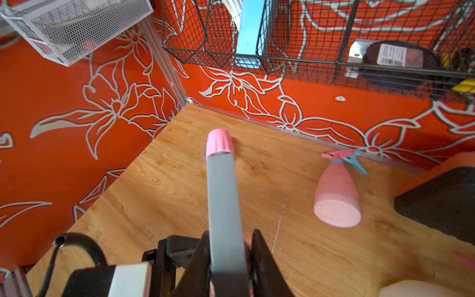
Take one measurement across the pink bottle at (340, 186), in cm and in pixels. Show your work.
Real span ≈ 20.0 cm
Edges: (335, 226), (345, 149)
Apparent span = sqrt((345 - 335)^2 + (226 - 149)^2) = 78 px
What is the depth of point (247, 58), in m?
0.266
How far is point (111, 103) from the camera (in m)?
0.569
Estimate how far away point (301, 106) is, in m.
0.489
